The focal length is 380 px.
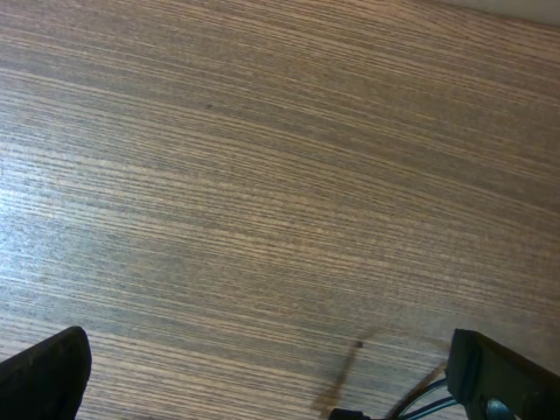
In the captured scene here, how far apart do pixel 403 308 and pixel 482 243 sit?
6.2 cm

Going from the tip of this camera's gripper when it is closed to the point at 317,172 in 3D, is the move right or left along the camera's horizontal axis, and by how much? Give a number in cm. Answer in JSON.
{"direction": "right", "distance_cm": 2.3}

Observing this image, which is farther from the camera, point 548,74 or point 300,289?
point 548,74

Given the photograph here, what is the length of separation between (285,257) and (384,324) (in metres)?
0.067

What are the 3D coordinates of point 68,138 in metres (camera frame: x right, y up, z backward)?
(-0.120, 0.041, -0.212)

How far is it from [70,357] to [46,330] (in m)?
0.139

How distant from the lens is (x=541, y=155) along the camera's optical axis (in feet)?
0.765

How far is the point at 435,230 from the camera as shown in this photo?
0.221m

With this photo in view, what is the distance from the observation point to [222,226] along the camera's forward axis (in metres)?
0.212

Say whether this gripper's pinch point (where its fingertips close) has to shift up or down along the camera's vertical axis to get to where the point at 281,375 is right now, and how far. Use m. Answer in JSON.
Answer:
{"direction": "down", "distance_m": 0.054}

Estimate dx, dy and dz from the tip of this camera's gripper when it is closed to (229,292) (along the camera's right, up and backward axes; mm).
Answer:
(-26, -11, -113)

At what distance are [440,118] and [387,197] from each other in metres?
0.061

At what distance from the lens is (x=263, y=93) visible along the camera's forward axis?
0.736 ft

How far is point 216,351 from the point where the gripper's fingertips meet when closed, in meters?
0.120

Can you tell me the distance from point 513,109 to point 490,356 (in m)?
0.208

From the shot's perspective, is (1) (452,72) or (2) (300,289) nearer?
(2) (300,289)

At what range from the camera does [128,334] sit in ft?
0.657

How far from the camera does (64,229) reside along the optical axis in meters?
0.205

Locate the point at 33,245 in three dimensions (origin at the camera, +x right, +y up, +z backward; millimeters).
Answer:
(-134, -19, -203)

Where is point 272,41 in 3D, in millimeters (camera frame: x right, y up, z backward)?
(-5, 103, -229)

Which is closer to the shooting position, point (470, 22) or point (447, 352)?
point (447, 352)

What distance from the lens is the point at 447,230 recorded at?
22.2 cm

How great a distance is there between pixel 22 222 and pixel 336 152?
0.180 meters

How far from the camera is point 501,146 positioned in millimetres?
232

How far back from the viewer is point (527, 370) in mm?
72
